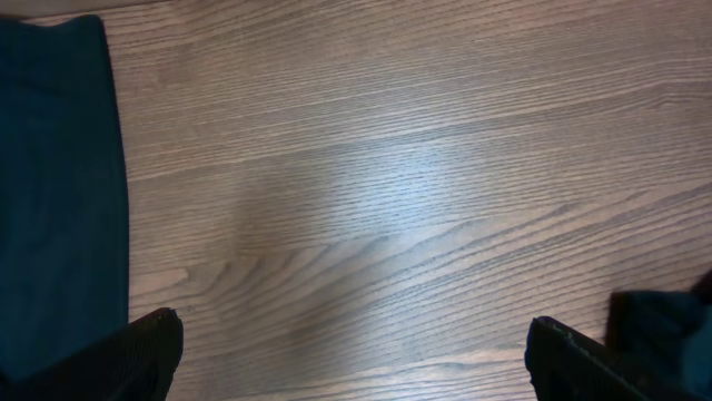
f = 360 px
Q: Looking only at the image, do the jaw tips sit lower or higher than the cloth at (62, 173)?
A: The jaw tips are lower in the image.
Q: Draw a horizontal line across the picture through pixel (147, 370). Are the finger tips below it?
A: No.
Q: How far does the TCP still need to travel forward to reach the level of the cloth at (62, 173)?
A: About 9.0 inches along the axis.
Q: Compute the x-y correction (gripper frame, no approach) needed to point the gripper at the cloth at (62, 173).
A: Go 10.4 inches to the left and 1.8 inches down.
